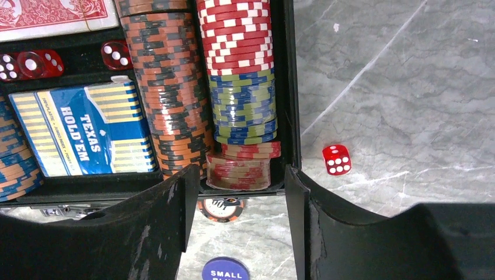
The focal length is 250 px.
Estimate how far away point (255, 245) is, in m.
0.240
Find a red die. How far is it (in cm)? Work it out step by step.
Location: (335, 153)
Endpoints: (333, 144), (341, 174)
Span in the image = √((341 - 333)² + (174 - 144)²) = 31 px
Real span ≈ 2.3 cm
Distance from the camera = focal length × real span / span in the image = 250 × 2.3 / 31 = 18.5 cm
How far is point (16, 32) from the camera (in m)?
0.158
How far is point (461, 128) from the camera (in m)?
0.182
